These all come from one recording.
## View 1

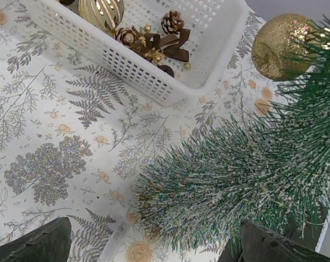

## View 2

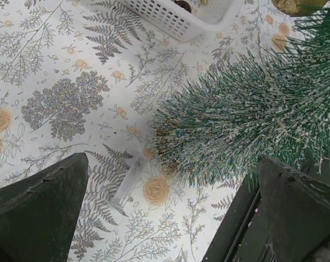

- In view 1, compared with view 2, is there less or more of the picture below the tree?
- less
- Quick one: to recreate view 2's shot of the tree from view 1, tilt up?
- no
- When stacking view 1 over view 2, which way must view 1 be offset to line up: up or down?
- up
